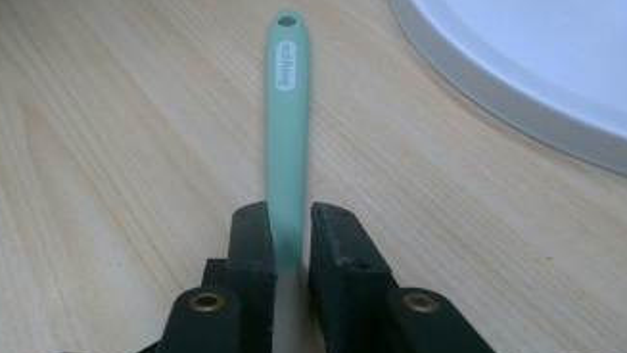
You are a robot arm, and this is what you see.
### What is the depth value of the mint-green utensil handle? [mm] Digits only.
140

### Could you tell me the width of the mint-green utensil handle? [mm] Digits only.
12

